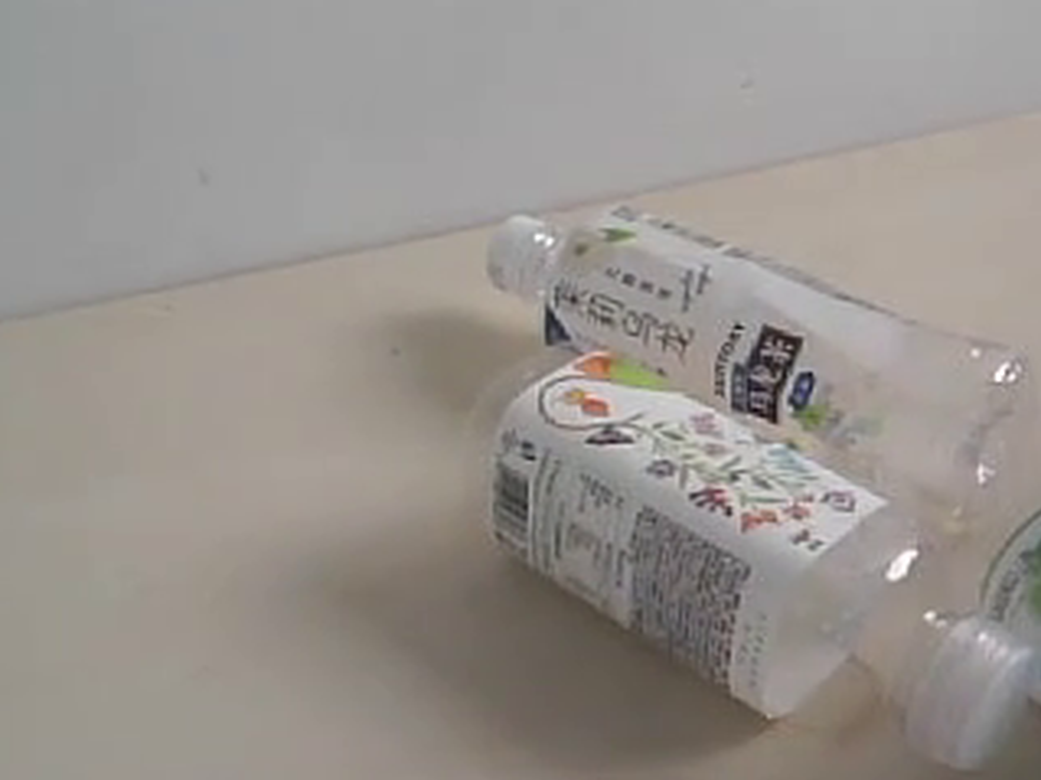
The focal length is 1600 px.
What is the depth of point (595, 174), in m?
0.708
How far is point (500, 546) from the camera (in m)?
0.527
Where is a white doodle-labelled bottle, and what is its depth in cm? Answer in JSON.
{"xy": [716, 540], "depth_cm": 44.5}
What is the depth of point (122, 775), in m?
0.442
